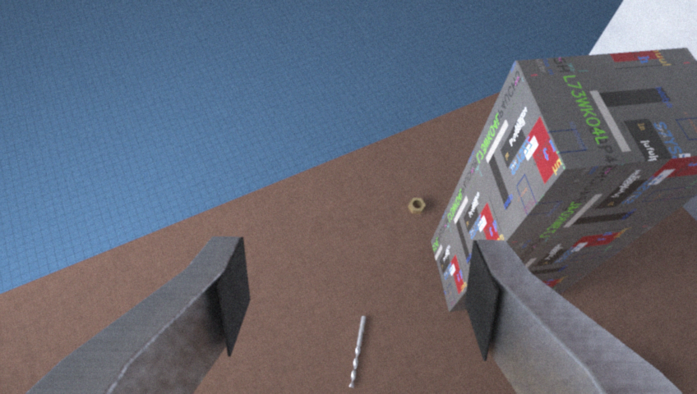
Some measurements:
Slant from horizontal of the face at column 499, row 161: 90°
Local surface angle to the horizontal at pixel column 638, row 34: 90°
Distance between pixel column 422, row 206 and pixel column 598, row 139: 0.27 metres
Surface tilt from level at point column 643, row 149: 0°
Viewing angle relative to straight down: 30°
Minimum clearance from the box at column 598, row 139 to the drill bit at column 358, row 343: 0.08 metres
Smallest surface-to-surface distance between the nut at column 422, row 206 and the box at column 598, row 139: 0.03 metres
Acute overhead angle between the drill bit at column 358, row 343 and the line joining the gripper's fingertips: 81°
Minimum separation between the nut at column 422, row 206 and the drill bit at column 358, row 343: 0.13 metres
